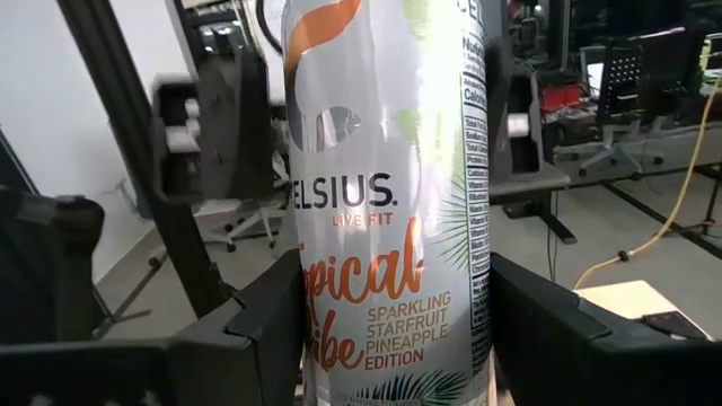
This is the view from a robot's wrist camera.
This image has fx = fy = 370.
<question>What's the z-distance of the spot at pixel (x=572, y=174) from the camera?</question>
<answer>approximately 311.6 centimetres</answer>
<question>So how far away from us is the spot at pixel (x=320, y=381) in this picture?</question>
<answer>approximately 8.4 centimetres</answer>
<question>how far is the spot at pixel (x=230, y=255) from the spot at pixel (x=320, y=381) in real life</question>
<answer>approximately 292.6 centimetres</answer>
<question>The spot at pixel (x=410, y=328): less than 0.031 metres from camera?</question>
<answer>no</answer>
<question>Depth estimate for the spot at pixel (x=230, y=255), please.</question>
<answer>approximately 279.4 centimetres</answer>
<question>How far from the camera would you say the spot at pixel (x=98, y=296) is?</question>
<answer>approximately 228.2 centimetres</answer>
